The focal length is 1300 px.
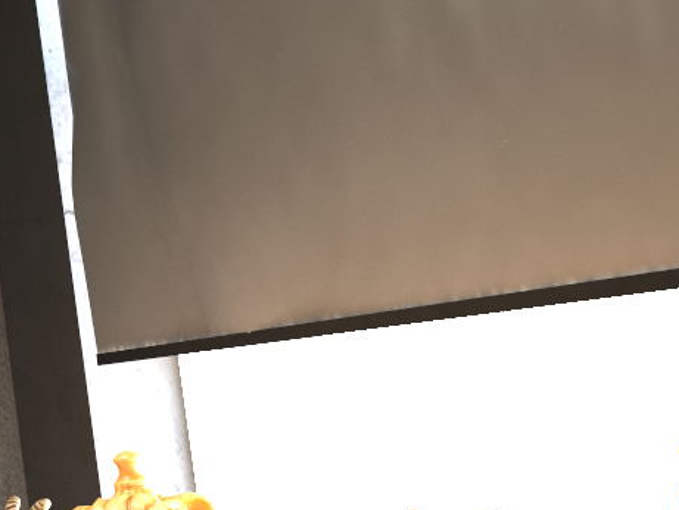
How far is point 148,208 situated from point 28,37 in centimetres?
72

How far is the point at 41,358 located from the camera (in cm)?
356

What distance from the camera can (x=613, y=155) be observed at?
78.6 inches

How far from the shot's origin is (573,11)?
202cm

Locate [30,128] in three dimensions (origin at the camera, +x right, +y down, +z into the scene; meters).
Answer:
(-0.83, -0.34, 3.51)

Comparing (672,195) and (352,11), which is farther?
(352,11)

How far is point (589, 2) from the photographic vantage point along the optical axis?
6.55 ft

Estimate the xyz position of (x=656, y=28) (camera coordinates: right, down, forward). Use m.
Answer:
(0.47, -0.33, 1.91)

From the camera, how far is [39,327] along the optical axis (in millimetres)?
3562

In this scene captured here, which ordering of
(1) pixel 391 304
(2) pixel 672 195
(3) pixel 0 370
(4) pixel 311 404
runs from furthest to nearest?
(4) pixel 311 404 > (3) pixel 0 370 > (1) pixel 391 304 > (2) pixel 672 195

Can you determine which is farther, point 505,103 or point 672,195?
point 505,103

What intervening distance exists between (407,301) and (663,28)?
0.74 m

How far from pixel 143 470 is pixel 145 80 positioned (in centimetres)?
107

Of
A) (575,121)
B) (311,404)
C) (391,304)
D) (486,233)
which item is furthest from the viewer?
(311,404)

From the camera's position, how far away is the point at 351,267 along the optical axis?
2516mm

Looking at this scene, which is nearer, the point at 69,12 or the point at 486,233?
the point at 486,233

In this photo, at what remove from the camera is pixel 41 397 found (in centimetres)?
358

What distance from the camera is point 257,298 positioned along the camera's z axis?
108 inches

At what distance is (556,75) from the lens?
81.2 inches

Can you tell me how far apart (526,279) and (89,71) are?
1.51m

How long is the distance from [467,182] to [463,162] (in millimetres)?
34

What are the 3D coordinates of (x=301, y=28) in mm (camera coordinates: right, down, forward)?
(-76, -448, 2565)

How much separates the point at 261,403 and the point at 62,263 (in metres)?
1.04
